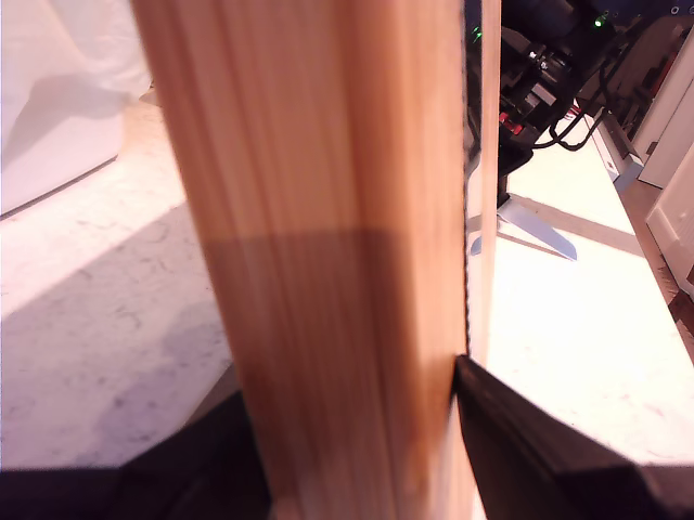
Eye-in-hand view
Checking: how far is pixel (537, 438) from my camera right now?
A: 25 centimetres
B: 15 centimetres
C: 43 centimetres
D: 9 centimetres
D

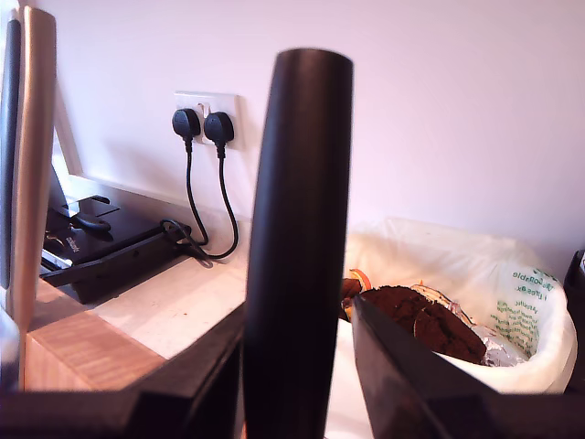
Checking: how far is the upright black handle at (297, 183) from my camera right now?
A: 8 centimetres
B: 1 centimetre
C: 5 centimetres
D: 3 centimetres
A

